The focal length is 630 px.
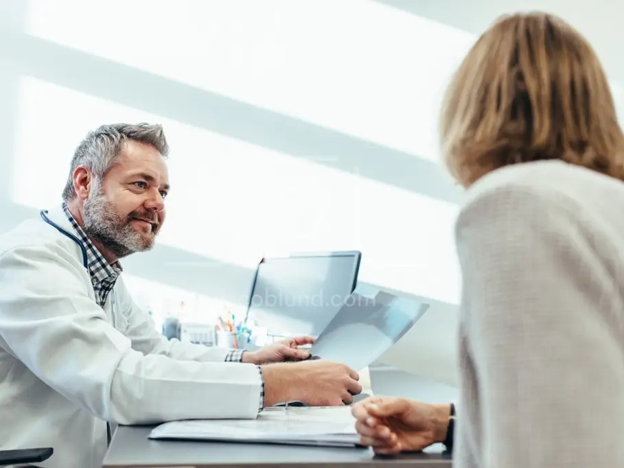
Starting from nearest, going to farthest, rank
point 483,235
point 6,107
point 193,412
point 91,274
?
1. point 483,235
2. point 193,412
3. point 91,274
4. point 6,107

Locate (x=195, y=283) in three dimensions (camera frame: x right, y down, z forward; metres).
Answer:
(-0.44, 0.19, 2.37)

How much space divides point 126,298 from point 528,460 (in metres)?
1.43

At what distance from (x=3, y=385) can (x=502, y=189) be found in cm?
112

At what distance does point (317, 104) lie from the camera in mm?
2394

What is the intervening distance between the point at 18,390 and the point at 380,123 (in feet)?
5.25

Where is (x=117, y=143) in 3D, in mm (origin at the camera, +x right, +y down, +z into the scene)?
(-497, -230, 1602)

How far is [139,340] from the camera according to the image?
1719 mm

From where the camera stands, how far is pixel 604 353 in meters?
0.55

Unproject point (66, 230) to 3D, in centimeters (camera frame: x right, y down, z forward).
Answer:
(-58, -1, 147)

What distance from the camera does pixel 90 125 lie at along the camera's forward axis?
2.34 metres

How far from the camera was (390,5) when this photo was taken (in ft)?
7.82

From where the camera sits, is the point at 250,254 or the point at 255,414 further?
the point at 250,254

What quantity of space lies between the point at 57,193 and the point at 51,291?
4.14 ft

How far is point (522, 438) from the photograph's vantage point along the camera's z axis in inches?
21.7

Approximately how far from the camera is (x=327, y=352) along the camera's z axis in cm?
151

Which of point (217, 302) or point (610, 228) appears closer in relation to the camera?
point (610, 228)

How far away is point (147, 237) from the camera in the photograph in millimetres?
1626

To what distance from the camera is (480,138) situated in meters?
0.69

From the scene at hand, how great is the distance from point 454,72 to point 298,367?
23.8 inches

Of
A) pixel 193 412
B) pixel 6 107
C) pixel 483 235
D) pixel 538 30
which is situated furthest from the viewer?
pixel 6 107

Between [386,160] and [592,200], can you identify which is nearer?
[592,200]

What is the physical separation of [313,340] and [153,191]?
1.88ft
